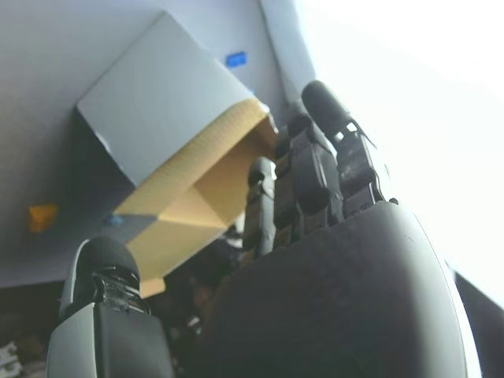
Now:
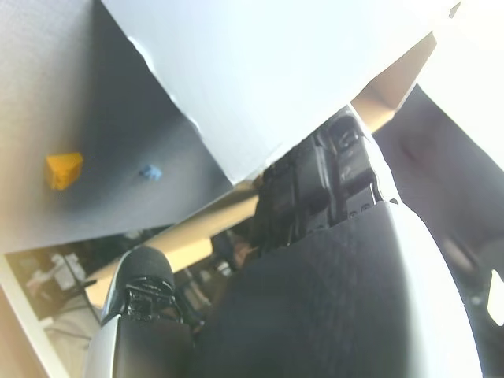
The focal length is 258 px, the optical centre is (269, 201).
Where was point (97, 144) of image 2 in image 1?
[69, 197]
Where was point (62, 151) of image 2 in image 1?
[41, 204]
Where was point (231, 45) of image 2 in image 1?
[154, 138]
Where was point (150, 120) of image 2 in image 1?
[113, 179]
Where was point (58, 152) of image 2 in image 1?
[38, 204]
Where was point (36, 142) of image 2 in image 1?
[23, 197]
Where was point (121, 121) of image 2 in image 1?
[89, 180]
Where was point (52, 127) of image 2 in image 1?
[36, 186]
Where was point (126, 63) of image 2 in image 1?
[95, 142]
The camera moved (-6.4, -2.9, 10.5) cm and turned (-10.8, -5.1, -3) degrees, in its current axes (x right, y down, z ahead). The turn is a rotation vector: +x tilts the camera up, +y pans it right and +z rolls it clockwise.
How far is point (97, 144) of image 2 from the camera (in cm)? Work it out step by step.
Same point in image 1: (69, 197)
Lens distortion: small
With the camera's turn undone = (69, 197) rotated by (10.8, 5.1, 3) degrees = (101, 140)
Disparity in x = 101 − 97 = 4 px, too small to triangulate
Depth ≈ 28.8 cm
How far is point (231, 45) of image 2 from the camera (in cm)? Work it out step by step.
Same point in image 1: (154, 138)
Lens distortion: small
With the camera's turn undone = (154, 138) rotated by (10.8, 5.1, 3) degrees = (179, 81)
Disparity in x = 179 − 231 = -52 px
Pixels from centre = 179 − 269 = -90 px
Depth = (focal length × move right − pixels from centre × move ahead) ÷ disparity = (258 × (-6.4) − (-90) × 10.5) ÷ (-52) = (-1651.2 − (-945)) ÷ (-52) = -706.2 ÷ (-52) = 13.6 cm
